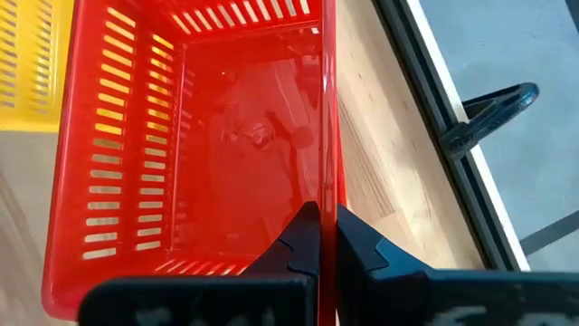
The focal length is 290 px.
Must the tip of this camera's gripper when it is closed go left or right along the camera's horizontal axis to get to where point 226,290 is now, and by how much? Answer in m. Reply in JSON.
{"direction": "left", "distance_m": 0.019}

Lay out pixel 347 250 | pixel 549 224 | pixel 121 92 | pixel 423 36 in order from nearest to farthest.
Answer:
pixel 347 250, pixel 121 92, pixel 423 36, pixel 549 224

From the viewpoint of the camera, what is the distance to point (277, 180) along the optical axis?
17.1 cm

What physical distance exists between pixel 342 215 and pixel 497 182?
1.42 m

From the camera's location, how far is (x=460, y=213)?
0.29 m

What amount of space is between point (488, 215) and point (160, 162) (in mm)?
280

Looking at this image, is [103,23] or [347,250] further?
[103,23]

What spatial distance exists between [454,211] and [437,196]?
0.076 feet

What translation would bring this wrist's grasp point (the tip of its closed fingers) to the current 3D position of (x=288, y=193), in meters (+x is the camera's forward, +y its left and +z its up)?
(0.060, 0.014, 0.002)

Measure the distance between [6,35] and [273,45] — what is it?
0.21 metres

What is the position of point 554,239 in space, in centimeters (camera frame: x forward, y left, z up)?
(125.6, -111.9, -32.3)

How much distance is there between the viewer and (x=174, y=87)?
0.19 m

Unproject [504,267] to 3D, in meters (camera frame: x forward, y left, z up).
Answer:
(0.270, -0.195, -0.096)

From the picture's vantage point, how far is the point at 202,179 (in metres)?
0.18

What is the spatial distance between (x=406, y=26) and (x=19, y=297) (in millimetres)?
407

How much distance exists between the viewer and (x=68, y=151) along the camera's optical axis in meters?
0.13

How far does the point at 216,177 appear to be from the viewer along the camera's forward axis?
0.590ft

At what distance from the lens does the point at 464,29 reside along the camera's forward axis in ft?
3.96

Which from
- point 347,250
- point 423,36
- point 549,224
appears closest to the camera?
point 347,250

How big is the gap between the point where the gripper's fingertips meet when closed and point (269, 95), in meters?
0.10

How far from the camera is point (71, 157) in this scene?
0.13 m

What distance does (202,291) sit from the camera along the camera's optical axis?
3.5cm

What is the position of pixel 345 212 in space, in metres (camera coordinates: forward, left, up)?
(0.095, -0.016, -0.015)

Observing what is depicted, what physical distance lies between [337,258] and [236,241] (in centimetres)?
10.3

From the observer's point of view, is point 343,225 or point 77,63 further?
point 77,63

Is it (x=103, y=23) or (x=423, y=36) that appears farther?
(x=423, y=36)

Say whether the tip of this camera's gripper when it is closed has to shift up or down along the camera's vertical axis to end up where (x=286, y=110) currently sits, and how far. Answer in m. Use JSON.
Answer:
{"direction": "up", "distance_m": 0.050}
